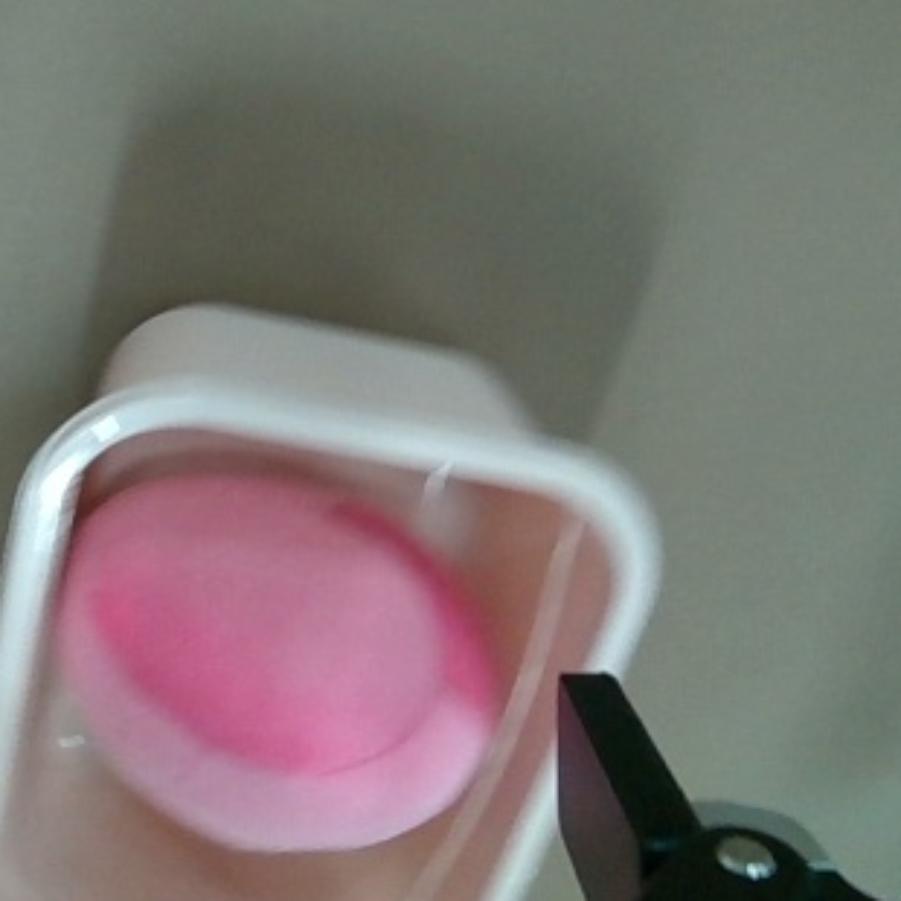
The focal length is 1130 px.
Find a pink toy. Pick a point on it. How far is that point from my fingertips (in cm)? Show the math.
Where the fingertips would meet: pixel (225, 696), depth ≈ 16.4 cm
Pink toy: pixel (277, 672), depth ≈ 41.8 cm
Forward = object depth − fingertip depth = 41.8 − 16.4 = 25.4 cm
Right of the fingertips ≈ 0.2 cm
Down from the fingertips ≈ 8.4 cm
Total distance = √(forward² + right² + down²) = √(25.4² + 0.2² + 8.4²) = 26.8 cm
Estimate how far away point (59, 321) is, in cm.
52.3
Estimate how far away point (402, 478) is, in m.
0.494
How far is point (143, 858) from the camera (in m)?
0.561
